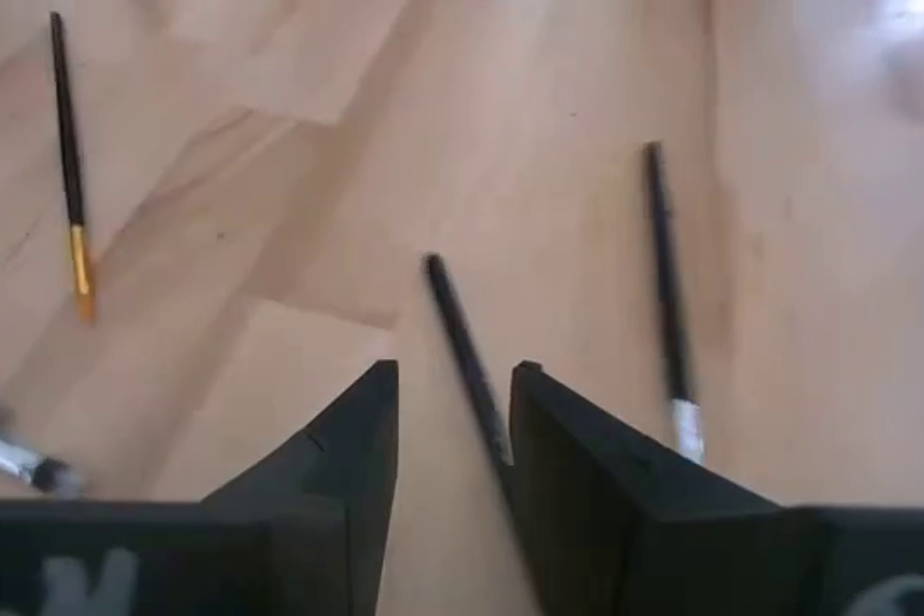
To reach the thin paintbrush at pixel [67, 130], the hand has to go left.
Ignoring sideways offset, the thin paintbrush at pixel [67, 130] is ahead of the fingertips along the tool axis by 11.0 centimeters.
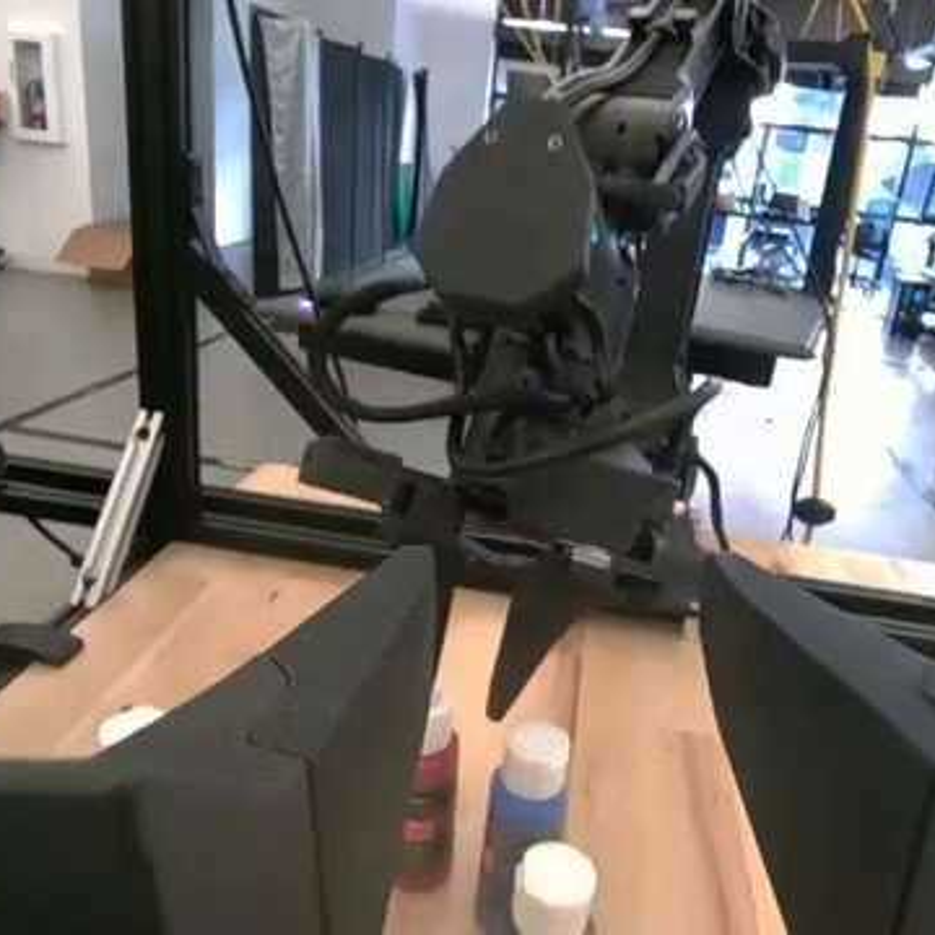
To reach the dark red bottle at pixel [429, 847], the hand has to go left.
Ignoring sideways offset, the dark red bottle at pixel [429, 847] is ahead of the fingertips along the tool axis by 19.8 centimeters.
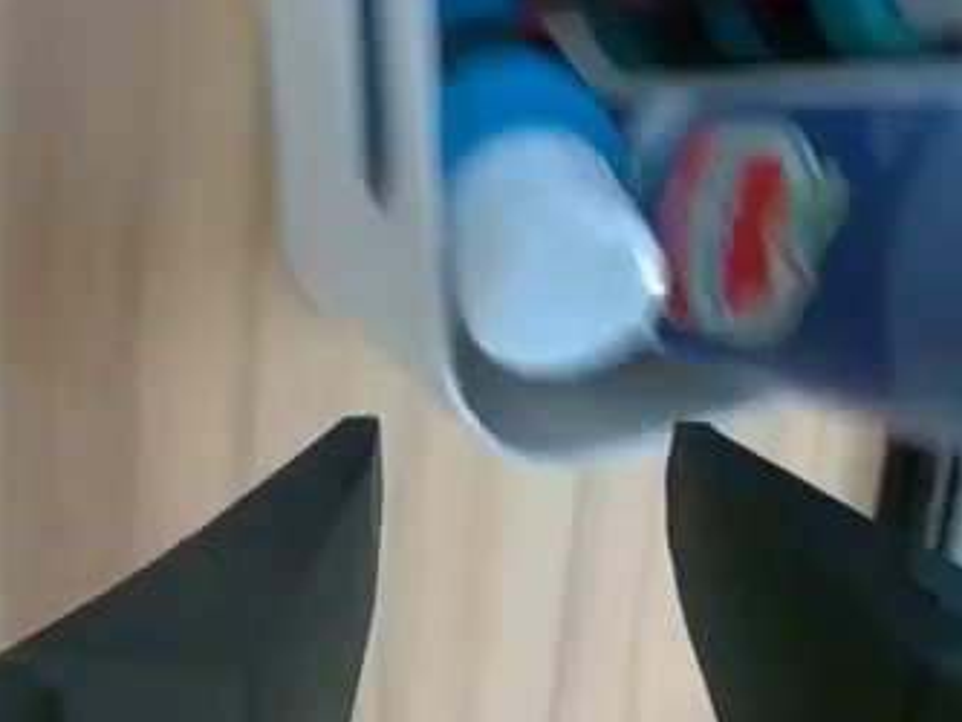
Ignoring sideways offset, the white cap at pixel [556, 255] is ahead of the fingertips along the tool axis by 2.0 centimeters.
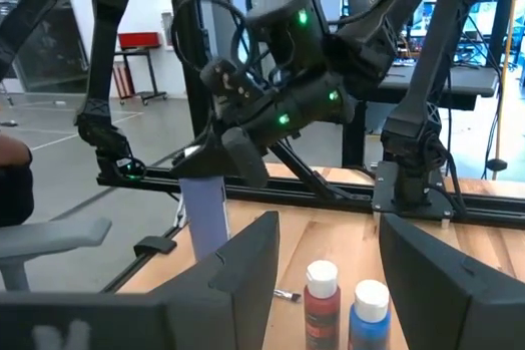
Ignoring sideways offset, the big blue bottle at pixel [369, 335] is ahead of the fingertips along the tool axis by 10.2 centimeters.
